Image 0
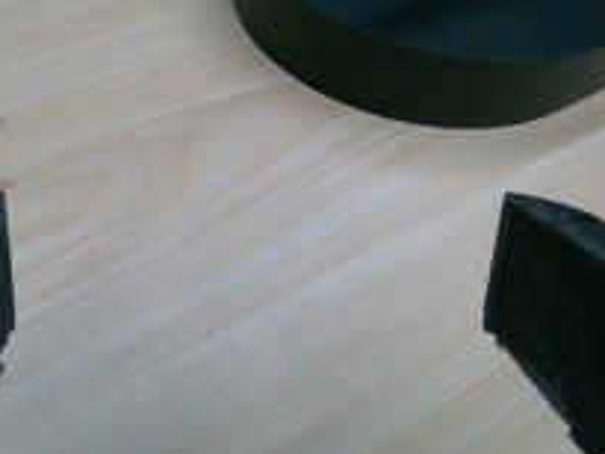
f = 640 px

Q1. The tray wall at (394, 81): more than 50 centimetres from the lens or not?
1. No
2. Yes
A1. 1.

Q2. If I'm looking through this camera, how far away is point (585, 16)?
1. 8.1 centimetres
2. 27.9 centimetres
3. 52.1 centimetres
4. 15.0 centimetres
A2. 2.

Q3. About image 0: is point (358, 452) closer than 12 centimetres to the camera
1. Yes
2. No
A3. 2.

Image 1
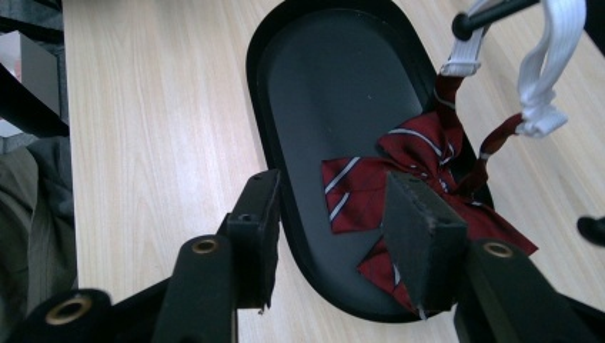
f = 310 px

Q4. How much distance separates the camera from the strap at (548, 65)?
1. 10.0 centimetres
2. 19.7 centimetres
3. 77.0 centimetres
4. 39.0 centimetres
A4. 1.

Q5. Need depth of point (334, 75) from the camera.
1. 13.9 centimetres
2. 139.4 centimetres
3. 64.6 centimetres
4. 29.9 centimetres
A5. 4.

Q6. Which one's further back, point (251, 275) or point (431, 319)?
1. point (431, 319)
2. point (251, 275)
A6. 1.

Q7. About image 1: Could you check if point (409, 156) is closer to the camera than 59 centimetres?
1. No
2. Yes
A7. 2.

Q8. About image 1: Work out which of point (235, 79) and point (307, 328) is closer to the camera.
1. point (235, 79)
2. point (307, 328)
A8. 2.

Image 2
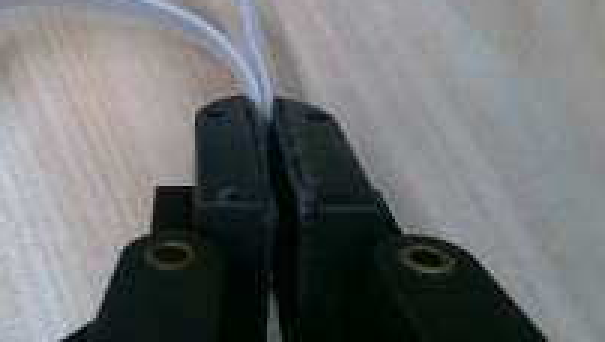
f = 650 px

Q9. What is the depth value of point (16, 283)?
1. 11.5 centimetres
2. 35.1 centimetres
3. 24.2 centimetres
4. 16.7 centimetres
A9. 1.

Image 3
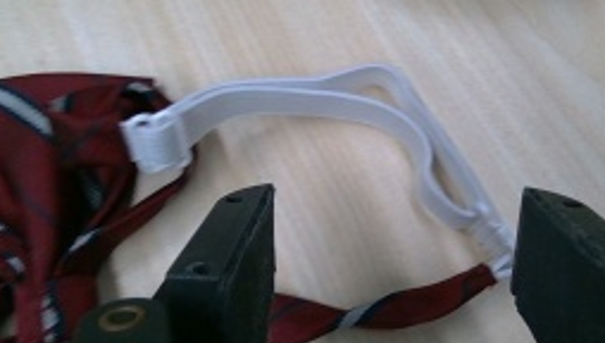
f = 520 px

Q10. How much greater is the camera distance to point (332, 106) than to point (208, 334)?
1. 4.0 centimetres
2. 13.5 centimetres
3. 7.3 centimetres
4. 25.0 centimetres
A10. 3.

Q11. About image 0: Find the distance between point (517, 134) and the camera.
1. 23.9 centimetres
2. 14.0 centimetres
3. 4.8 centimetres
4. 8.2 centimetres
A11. 1.

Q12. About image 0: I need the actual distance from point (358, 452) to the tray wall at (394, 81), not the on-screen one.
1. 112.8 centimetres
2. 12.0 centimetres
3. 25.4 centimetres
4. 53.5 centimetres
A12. 2.

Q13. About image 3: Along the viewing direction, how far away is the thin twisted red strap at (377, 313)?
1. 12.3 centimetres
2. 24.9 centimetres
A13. 1.

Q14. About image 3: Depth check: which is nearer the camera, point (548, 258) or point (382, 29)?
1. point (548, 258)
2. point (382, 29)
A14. 1.

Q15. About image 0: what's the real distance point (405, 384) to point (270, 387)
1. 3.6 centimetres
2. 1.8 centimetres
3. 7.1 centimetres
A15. 1.

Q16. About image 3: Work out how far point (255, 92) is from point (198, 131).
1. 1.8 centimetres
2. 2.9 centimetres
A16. 1.

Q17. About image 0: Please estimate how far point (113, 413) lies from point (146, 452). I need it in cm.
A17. 1.3 centimetres

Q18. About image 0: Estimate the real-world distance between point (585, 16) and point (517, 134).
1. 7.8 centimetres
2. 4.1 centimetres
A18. 1.

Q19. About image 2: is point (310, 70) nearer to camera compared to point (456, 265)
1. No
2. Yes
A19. 1.

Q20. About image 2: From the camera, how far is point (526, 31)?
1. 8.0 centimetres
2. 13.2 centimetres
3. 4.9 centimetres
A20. 2.

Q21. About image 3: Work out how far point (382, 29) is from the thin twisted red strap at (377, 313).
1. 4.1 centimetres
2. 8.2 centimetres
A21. 2.

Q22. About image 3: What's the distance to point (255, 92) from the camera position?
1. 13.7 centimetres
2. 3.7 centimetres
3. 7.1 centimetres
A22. 1.

